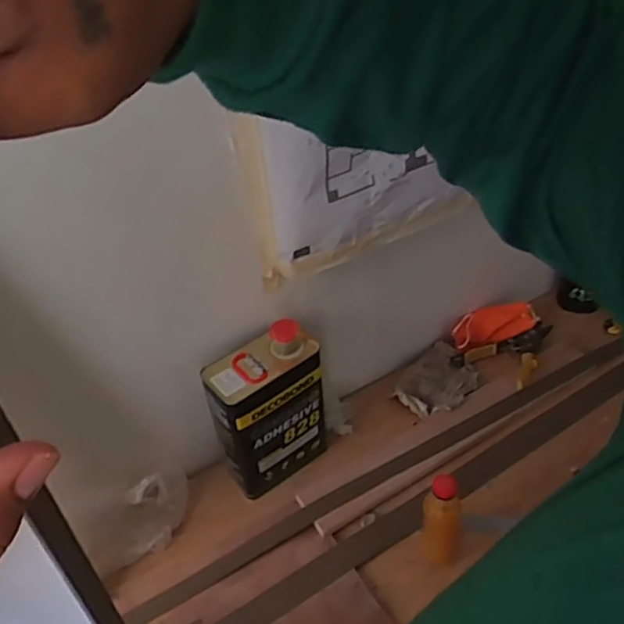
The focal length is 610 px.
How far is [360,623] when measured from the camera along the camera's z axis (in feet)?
2.694

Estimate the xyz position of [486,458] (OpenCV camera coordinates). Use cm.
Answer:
(29.2, 24.5, 101.2)

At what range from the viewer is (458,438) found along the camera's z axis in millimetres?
1027

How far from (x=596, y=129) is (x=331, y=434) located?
0.816 meters

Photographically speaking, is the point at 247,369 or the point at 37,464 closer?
the point at 37,464

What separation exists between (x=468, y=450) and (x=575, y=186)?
778mm

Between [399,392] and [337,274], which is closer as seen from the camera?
[337,274]

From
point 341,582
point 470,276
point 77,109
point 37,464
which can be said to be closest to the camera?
point 77,109

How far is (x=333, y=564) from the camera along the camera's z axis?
889mm

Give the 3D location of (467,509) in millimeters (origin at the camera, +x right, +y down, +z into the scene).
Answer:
(240, 305, 935)

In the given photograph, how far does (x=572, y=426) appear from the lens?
1.029 m

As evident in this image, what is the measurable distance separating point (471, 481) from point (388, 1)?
90.5 centimetres

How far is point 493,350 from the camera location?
45.84 inches

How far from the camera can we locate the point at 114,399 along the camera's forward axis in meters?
0.881

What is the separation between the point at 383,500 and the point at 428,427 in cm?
15.5

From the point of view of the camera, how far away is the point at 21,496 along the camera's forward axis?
18.8 centimetres

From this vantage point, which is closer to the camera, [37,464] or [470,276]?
[37,464]

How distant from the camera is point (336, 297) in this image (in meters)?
0.967

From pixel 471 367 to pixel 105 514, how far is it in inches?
26.75

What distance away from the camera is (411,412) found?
3.480 ft

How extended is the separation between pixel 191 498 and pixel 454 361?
0.533 metres

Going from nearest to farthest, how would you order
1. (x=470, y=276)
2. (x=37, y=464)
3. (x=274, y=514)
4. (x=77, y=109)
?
(x=77, y=109), (x=37, y=464), (x=274, y=514), (x=470, y=276)

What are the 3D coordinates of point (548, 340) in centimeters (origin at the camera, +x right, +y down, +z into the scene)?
(45.1, 5.4, 115.5)
